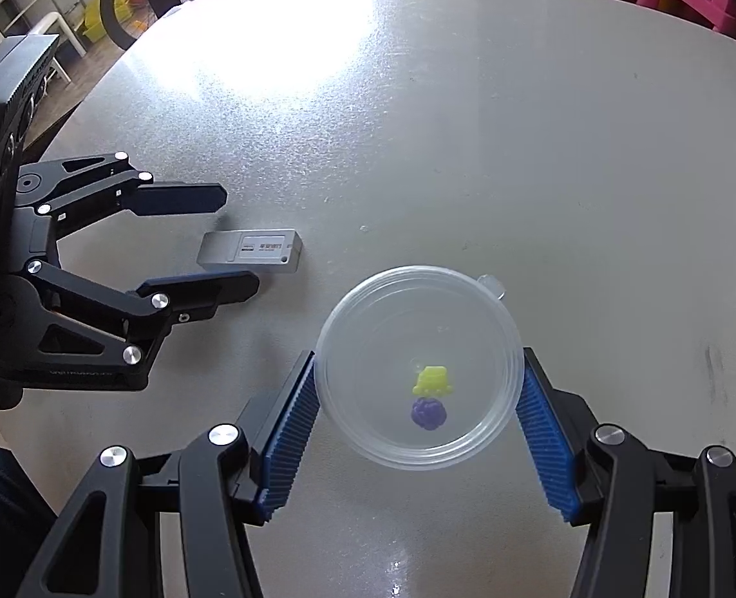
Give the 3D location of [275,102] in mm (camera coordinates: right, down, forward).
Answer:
(-68, -134, 246)

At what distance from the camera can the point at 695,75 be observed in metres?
0.181

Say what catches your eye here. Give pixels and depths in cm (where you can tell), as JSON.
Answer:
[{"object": "purple scrap", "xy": [427, 412], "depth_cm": 11.5}, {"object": "clear round plastic container", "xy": [414, 308]}, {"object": "yellow scrap", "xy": [429, 381], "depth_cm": 11.8}]

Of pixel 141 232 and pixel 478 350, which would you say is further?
pixel 141 232

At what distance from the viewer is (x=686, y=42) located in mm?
194

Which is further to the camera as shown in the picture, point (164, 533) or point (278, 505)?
point (164, 533)

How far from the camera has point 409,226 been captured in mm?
185

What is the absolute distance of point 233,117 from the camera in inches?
9.85

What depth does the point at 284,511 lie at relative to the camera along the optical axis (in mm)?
149

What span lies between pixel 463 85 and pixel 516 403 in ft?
0.650

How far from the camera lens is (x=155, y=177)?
0.246 metres

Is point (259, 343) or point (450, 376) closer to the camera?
point (450, 376)

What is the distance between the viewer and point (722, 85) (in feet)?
0.567

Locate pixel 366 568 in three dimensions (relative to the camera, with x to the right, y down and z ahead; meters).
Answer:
(-0.004, 0.109, 0.133)

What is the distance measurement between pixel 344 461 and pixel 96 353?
0.105m

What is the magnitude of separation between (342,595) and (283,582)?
1.02 inches

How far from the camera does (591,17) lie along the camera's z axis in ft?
0.726

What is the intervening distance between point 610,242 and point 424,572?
16.6 centimetres
